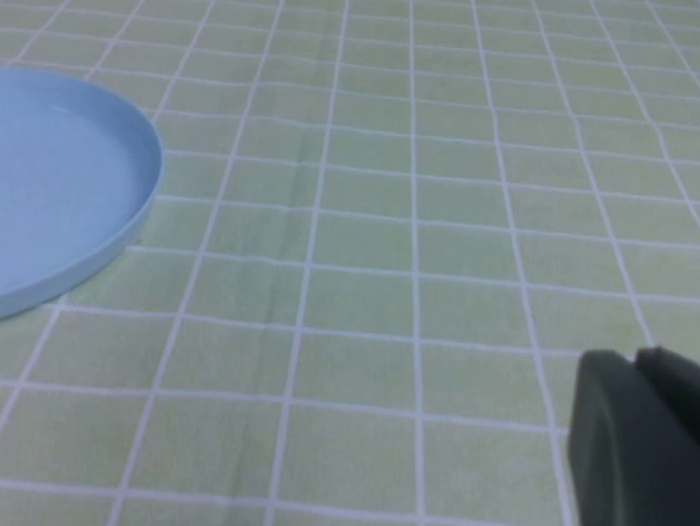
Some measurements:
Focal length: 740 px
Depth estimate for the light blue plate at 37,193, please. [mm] 384 millimetres.
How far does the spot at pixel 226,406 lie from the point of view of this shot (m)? 0.291 metres.
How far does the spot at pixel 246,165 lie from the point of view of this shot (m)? 0.424 metres.
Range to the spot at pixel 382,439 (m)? 0.285 metres.
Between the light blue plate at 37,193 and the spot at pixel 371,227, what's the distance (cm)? 17.1 centimetres.
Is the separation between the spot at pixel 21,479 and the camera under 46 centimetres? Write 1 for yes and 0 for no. 1
